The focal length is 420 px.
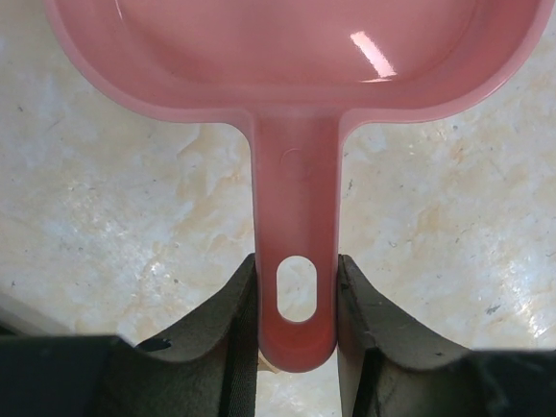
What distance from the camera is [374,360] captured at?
0.220 ft

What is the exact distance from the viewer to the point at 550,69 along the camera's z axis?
0.243m

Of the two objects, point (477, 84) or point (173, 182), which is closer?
point (477, 84)

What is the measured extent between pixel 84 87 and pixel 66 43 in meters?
0.105

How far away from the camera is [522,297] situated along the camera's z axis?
0.995ft

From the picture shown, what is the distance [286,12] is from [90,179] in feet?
0.483

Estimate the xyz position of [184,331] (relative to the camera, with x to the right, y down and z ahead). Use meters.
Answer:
(-0.018, 0.024, 0.082)

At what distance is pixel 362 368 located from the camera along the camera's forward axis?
7.3 centimetres

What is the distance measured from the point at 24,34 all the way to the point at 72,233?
4.08 inches

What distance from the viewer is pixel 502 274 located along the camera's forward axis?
0.961ft

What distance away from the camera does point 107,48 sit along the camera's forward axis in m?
0.134

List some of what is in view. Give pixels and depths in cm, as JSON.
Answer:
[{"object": "pan", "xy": [300, 49], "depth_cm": 14.3}]

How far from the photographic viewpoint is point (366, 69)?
143 millimetres

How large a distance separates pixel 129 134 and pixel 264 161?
0.127 metres

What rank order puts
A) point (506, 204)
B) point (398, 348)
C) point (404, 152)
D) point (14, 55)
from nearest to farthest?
point (398, 348) < point (14, 55) < point (404, 152) < point (506, 204)

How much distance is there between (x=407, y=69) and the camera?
14.1 centimetres

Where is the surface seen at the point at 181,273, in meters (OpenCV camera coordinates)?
(-0.059, 0.040, 0.258)
